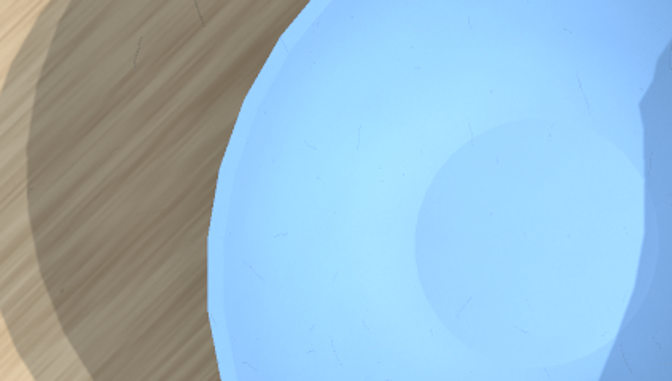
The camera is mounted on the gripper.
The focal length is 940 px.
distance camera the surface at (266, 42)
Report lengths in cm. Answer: The surface at (266, 42) sits about 23.2 cm away.
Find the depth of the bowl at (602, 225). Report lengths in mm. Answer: It's roughly 235 mm from the lens.
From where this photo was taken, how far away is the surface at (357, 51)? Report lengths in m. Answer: Somewhere near 0.204 m.
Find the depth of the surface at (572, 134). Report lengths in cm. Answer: It's about 23.4 cm away.
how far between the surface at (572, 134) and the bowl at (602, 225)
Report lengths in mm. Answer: My estimate is 24 mm.
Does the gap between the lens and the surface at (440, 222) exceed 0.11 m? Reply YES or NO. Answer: YES
